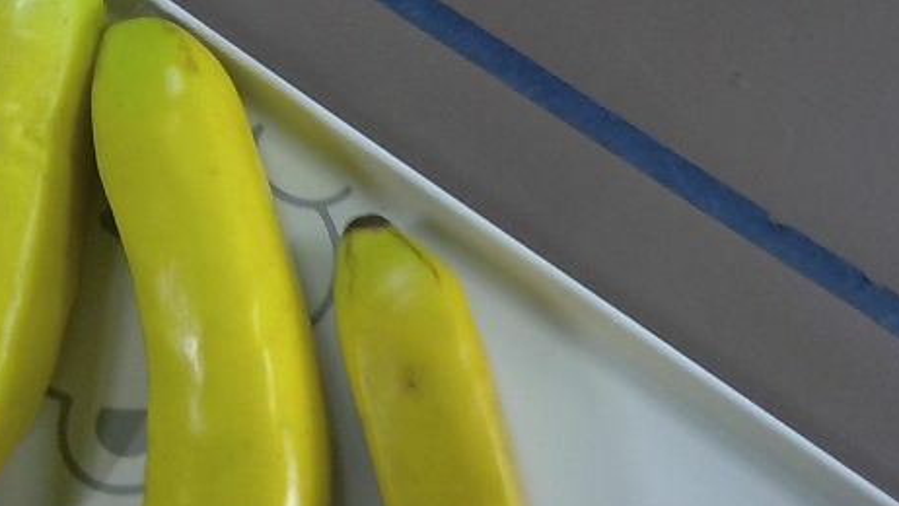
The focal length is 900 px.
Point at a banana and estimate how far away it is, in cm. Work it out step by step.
Position in the image: (413, 351)
Edges: (374, 465), (509, 436)
Size in the image = √((509 − 374)² + (465 − 436)²) = 138 px
True size ≈ 3.1 cm
Depth = focal length × true size / size in the image = 900 × 3.1 / 138 = 20.2 cm
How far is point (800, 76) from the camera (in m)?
0.253
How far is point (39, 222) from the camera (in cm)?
20.5
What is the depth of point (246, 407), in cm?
19.5
